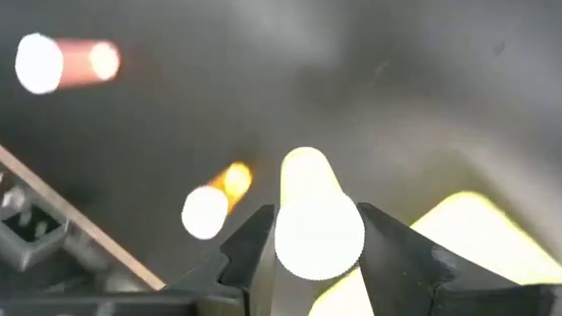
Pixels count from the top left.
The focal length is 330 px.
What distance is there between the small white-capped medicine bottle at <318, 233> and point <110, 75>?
9.6 inches

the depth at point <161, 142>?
11.1 inches

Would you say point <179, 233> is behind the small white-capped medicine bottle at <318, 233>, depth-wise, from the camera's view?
Yep

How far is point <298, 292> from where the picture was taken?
11.4 inches

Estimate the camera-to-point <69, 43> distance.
8.8 inches

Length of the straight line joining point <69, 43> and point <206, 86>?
3.6 inches

